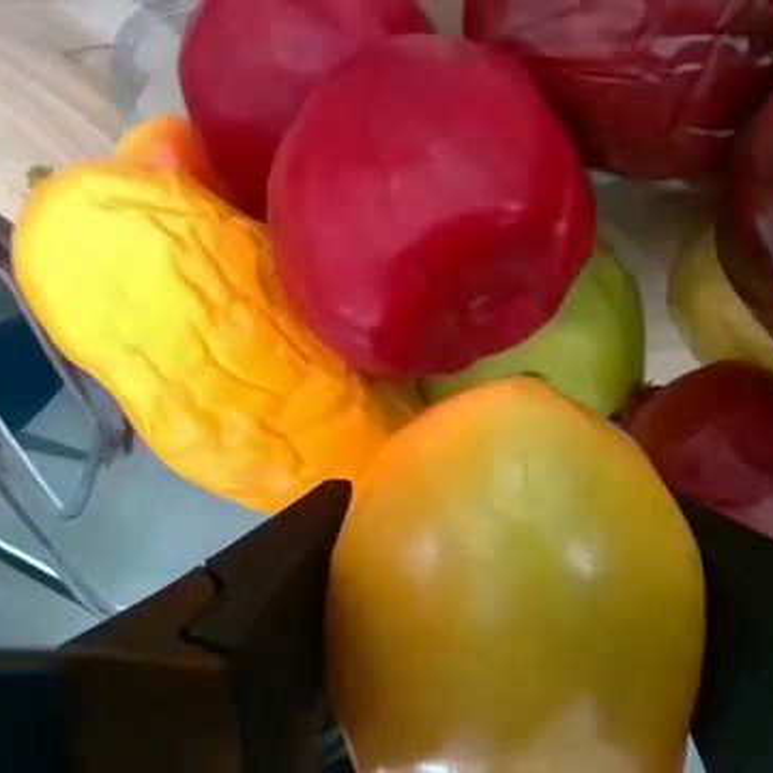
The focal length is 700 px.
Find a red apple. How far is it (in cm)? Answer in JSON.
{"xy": [424, 205], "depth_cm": 11.5}
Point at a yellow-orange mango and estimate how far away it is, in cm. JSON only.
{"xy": [514, 578], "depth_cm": 7.0}
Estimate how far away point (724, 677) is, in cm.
7.8
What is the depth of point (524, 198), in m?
0.117
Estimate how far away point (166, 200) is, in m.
0.149
